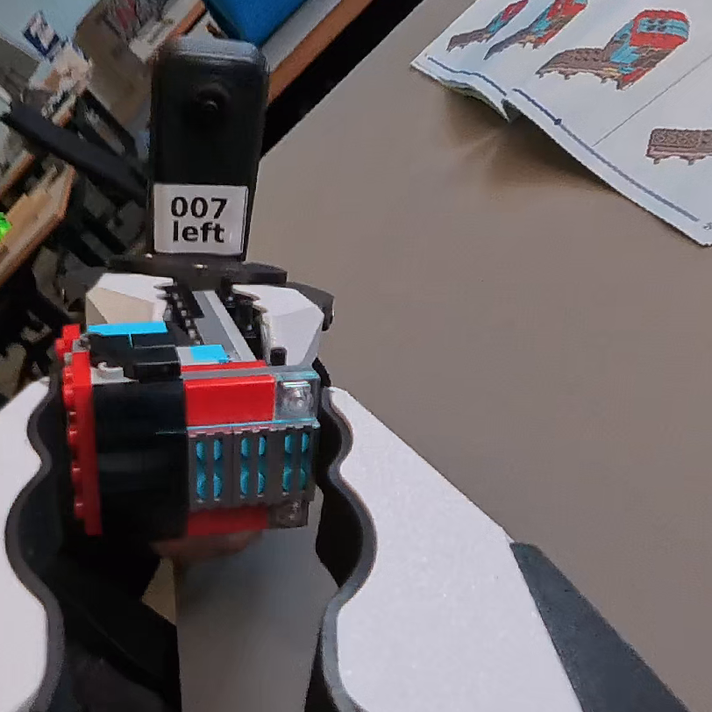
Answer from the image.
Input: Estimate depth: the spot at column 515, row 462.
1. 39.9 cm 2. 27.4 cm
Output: 2.
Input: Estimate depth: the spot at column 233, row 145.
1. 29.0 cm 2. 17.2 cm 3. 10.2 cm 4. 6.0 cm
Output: 1.
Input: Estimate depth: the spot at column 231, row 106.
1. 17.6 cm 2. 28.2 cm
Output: 2.
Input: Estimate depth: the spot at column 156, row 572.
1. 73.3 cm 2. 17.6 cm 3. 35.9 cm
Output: 3.
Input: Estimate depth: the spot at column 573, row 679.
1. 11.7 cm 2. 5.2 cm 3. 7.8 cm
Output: 3.
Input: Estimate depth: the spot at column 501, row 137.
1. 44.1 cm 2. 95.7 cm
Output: 1.
